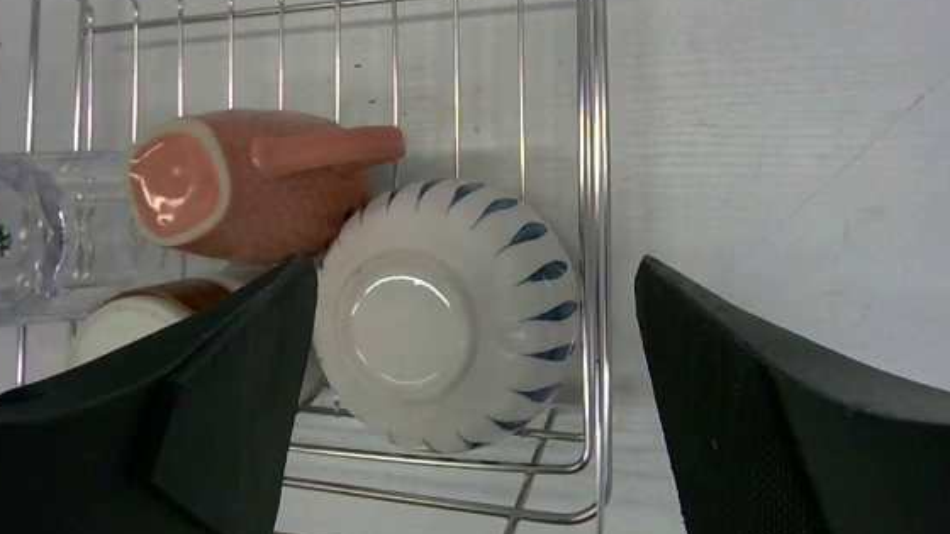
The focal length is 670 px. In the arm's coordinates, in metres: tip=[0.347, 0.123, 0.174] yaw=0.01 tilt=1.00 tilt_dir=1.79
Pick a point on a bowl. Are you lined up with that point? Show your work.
Bowl: at (447, 333)
Where the gripper would land if lowered straight down: (570, 247)
Offset right in the picture ≈ -0.037 m
Offset up in the picture ≈ -0.030 m
Picture right, in the arm's axes = (cos(yaw), sin(yaw)) = (cos(0.01), sin(0.01)) = (1.000, 0.010)
Picture up, in the arm's axes = (-sin(yaw), cos(yaw)) = (-0.010, 1.000)
Move = offset right · picture right + offset up · picture up = -0.037 · (1.000, 0.010) + (-0.030) · (-0.010, 1.000) = (-0.037, -0.030) m
New position = tip + move = (0.347, 0.123) + (-0.037, -0.030) = (0.310, 0.093) m
Length of the move = √((-0.037)² + (-0.030)²) = 0.048 m
Lined up (within 0.02 m)? 0.048 ≥ 0.02, so no
